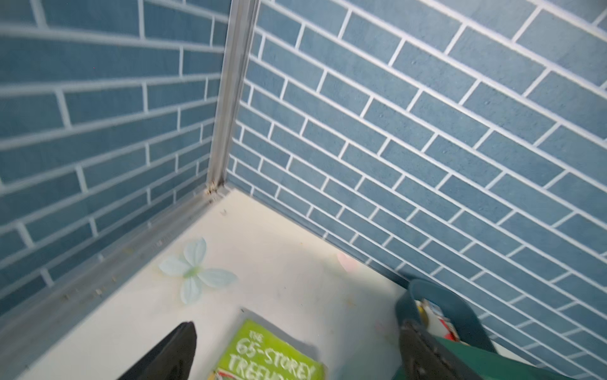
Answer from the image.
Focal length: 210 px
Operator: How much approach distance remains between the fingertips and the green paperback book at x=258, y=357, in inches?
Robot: Around 3.8 in to go.
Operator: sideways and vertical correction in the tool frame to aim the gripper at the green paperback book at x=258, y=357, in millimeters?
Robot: It's 49 mm to the left and 197 mm down.
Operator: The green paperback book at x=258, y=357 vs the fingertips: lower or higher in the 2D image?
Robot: The green paperback book at x=258, y=357 is lower in the 2D image.
